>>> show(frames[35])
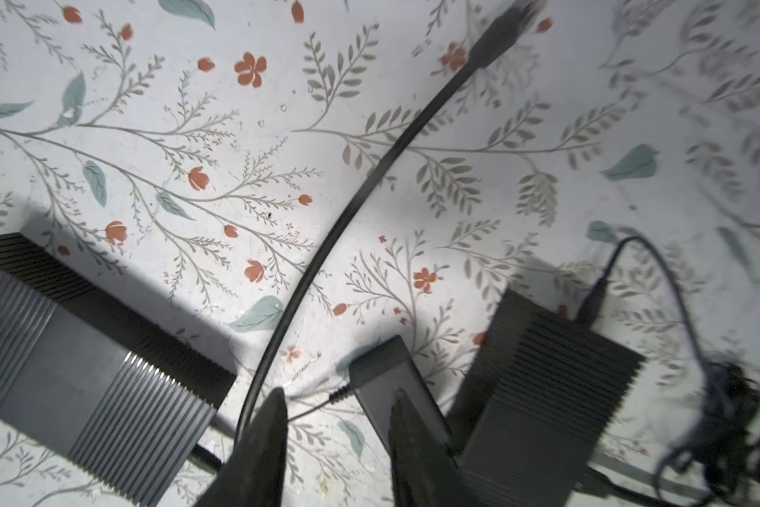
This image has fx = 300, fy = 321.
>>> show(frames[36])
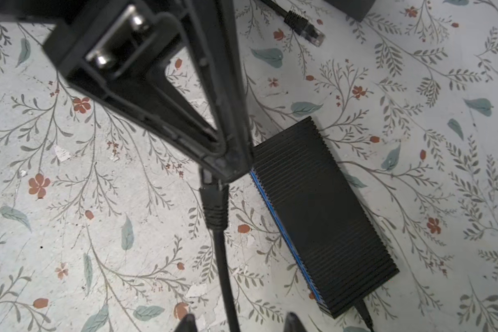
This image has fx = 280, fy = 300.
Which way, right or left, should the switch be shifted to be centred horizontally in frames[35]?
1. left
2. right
2
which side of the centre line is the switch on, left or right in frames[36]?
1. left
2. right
2
